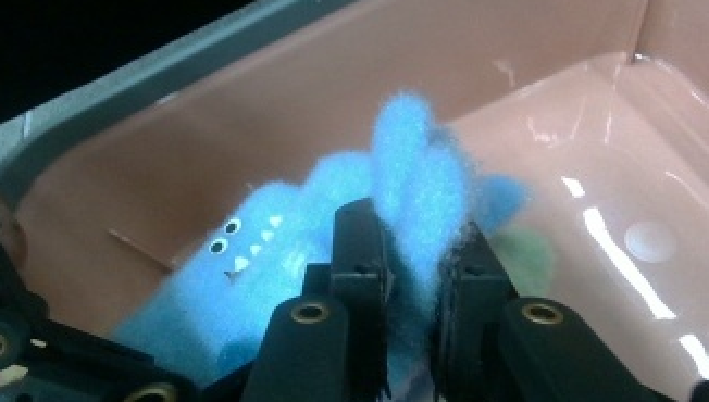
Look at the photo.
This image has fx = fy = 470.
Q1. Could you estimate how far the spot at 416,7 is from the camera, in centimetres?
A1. 16.7 cm

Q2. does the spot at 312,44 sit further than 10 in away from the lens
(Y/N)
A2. N

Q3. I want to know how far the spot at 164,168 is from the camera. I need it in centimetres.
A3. 18.8 cm

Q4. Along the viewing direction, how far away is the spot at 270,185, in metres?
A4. 0.132 m

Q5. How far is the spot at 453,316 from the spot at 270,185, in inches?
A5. 2.8 in

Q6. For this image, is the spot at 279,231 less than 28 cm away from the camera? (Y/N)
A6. Y

